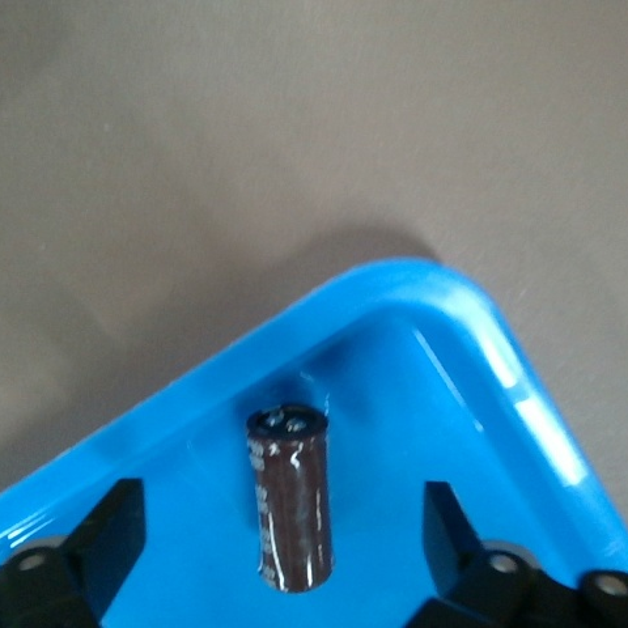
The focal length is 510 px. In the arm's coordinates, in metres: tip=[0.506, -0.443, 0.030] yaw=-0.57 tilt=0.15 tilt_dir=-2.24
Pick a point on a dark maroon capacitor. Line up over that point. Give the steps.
Dark maroon capacitor: at (287, 435)
Where the gripper would land: (284, 504)
Error right in the picture: about 0.002 m
Error up in the picture: about 0.023 m
Picture right, in the arm's axes = (cos(yaw), sin(yaw)) = (cos(-0.57), sin(-0.57)) = (0.842, -0.540)
Picture up, in the arm's axes = (-sin(yaw), cos(yaw)) = (0.540, 0.842)
Move = error right * picture right + error up * picture up = 0.002 * (0.842, -0.540) + 0.023 * (0.540, 0.842) = (0.014, 0.018) m
New position = tip + move = (0.506, -0.443) + (0.014, 0.018) = (0.520, -0.425) m
Distance to move = sqrt(0.014^2 + 0.018^2) = 0.023 m
Lined up before moving (within 0.02 m)? 0.023 >= 0.02, so no
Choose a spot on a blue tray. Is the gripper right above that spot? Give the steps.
Blue tray: at (399, 349)
Where the gripper would land: (284, 504)
Error right in the picture: about 0.042 m
Error up in the picture: about 0.044 m
Picture right, in the arm's axes = (cos(yaw), sin(yaw)) = (cos(-0.57), sin(-0.57)) = (0.842, -0.540)
Picture up, in the arm's axes = (-sin(yaw), cos(yaw)) = (0.540, 0.842)
Move = error right * picture right + error up * picture up = 0.042 * (0.842, -0.540) + 0.044 * (0.540, 0.842) = (0.059, 0.014) m
New position = tip + move = (0.506, -0.443) + (0.059, 0.014) = (0.565, -0.429) m
Distance to move = sqrt(0.059^2 + 0.014^2) = 0.061 m
Lined up (within 0.02 m)? 0.061 >= 0.02, so no
